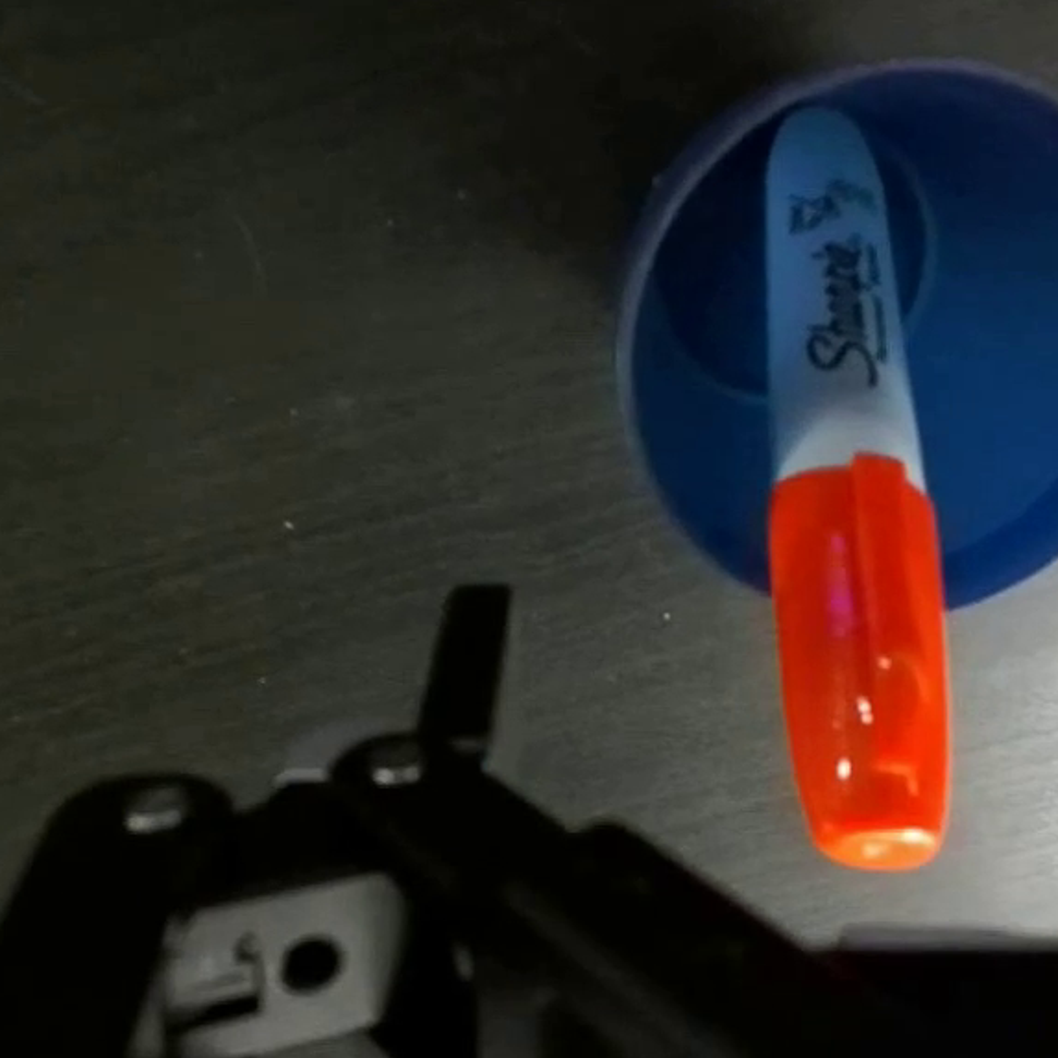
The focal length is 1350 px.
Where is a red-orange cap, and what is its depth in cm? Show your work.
Pixel: (857, 569)
Edges: (843, 466), (888, 868)
Apparent span = sqrt((888 - 843)^2 + (868 - 466)^2) = 405 px
Physical span ≈ 5.0 cm
Depth = focal length * physical span / apparent span = 1350 * 5.0 / 405 = 16.7 cm
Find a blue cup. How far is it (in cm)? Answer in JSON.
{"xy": [1038, 277], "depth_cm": 21.0}
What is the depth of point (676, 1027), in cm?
8.0
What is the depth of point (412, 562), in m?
0.267
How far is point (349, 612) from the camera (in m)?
0.269
